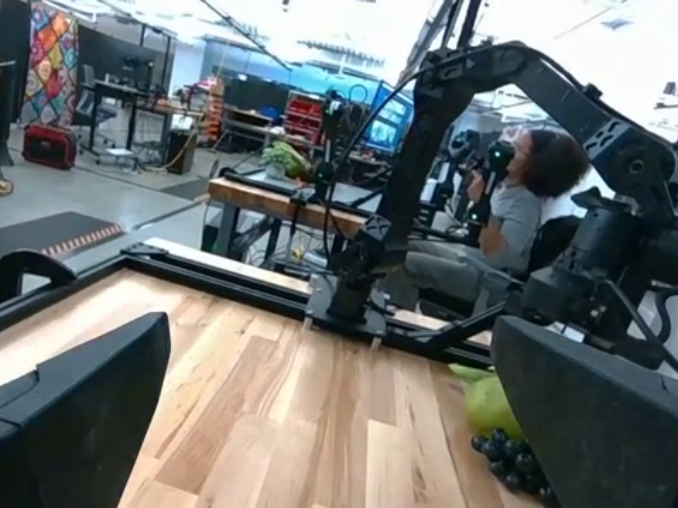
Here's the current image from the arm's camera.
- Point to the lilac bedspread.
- can't see any lilac bedspread
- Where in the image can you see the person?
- <530, 191>
